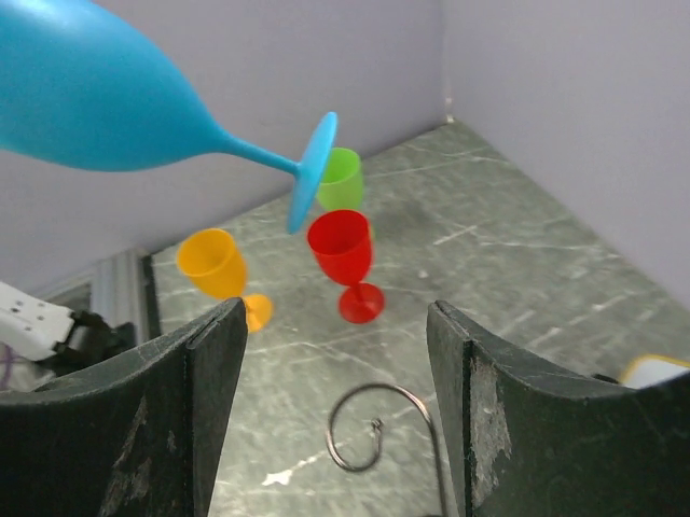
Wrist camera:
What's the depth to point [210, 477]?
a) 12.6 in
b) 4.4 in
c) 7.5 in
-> b)
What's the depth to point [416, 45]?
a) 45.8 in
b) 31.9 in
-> b)
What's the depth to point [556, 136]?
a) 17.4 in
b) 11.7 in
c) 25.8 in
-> c)
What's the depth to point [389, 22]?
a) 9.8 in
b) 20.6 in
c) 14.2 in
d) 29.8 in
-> d)
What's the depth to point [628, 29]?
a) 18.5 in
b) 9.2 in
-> a)
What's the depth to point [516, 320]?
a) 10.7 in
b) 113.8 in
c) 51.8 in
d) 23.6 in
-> d)
